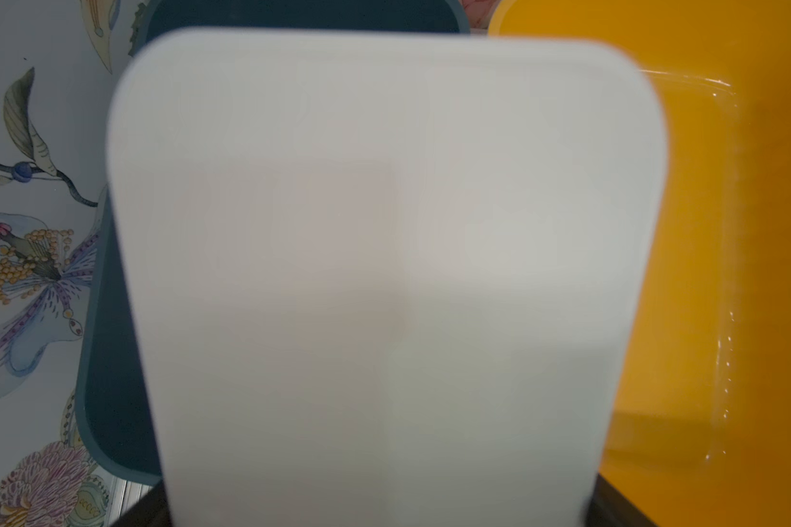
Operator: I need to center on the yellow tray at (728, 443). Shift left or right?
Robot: right
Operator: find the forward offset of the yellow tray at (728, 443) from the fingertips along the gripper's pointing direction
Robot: roughly 10.3 centimetres
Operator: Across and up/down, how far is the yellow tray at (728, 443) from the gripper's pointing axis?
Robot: right 26.7 centimetres / down 13.7 centimetres
